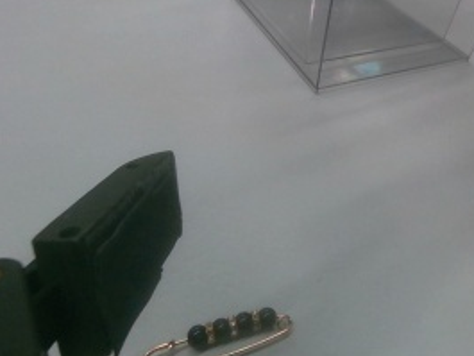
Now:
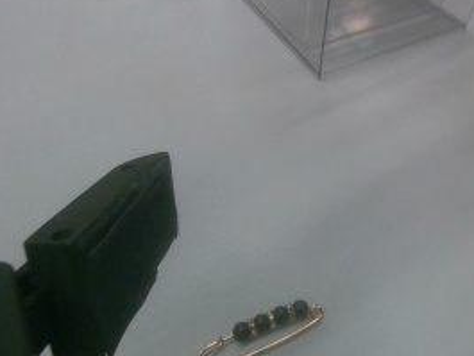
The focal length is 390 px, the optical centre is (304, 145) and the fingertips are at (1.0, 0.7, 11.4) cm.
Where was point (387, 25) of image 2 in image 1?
[389, 50]
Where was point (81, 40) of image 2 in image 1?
[84, 38]
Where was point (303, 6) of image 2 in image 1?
[305, 24]
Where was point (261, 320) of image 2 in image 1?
[221, 325]
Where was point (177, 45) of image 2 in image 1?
[178, 51]
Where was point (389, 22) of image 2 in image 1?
[391, 47]
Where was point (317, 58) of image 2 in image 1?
[315, 73]
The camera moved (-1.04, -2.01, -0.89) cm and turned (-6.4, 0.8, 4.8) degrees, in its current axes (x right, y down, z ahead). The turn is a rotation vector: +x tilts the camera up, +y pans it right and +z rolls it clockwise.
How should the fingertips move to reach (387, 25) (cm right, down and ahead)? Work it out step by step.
In image 1: (389, 50)
Lens distortion: small
With the camera's turn undone = (389, 50) rotated by (6.4, -0.8, -4.8) degrees = (376, -4)
Parallax in y = -4 - 25 = -29 px
Pixels from centre = -4 - 145 = -149 px
Depth = (focal length * move down - pixels from centre * move ahead) / parallax = (390 * (-2.01) - (-149) * (-0.89)) / (-29) = (-783.9 - 132.61) / (-29) = -916.51 / (-29) = 31.6 cm
Right of the camera = (x - centre x) * depth / focal length = (387 - 304) * 31.6 / 390 = 6.7 cm
Down from the camera = (y - centre y) * depth / focal length = (25 - 145) * 31.6 / 390 = -9.7 cm
Offset = (right, down, depth) - fingertips = (6.7, -9.7, 31.6) - (1.0, 0.7, 11.4) = (5.7, -10.4, 20.2) cm
Is that point where the fingertips would close? no
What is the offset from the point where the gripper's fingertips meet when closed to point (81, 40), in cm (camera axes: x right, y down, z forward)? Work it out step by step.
In image 1: (84, 38)
Lens distortion: small
With the camera's turn undone = (84, 38) rotated by (6.4, -0.8, -4.8) degrees = (58, 9)
Parallax in y = 9 - 40 = -31 px
Pixels from centre = 9 - 145 = -136 px
Depth = (focal length * move down - pixels from centre * move ahead) / parallax = (390 * (-2.01) - (-136) * (-0.89)) / (-31) = (-783.9 - 121.04) / (-31) = -904.94 / (-31) = 29.2 cm
Right of the camera ≈ -16.9 cm
Down from the camera ≈ -8.0 cm
Offset = (right, down, depth) - fingertips = (-16.9, -8.0, 29.2) - (1.0, 0.7, 11.4) = (-17.9, -8.7, 17.8) cm
Is that point where the fingertips would close? no
